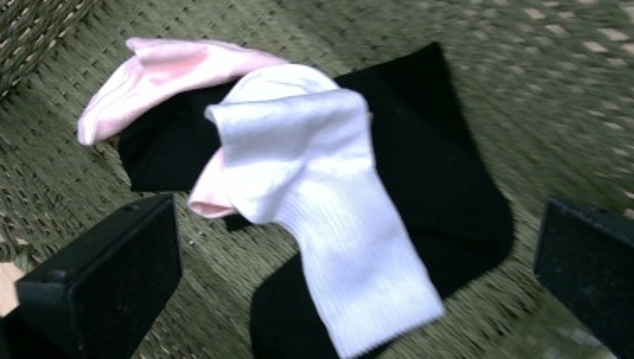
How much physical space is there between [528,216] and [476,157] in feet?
0.159

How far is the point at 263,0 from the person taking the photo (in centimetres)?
26.8

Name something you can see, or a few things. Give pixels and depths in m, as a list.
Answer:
- pink sock (171, 75): 0.229 m
- black sock (447, 191): 0.223 m
- white sock (322, 203): 0.214 m

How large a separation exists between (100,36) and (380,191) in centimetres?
24.2

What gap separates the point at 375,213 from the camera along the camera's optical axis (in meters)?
0.210

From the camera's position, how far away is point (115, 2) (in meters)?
0.282

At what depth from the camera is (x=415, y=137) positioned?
0.761 feet

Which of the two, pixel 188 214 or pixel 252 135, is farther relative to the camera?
pixel 188 214

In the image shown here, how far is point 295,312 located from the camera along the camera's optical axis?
0.226 metres

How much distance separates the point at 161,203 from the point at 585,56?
0.177m

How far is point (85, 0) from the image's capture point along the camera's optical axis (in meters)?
0.272

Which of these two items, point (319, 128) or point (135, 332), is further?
point (319, 128)

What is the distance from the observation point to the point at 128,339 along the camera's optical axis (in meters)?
0.070

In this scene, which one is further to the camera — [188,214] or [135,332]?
[188,214]

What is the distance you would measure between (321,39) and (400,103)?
0.244 ft

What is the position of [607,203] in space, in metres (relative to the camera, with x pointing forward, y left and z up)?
(0.216, -0.176, -0.014)

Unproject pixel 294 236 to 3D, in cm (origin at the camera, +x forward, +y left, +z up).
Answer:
(23.0, 1.4, -3.6)

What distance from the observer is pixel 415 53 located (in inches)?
9.15
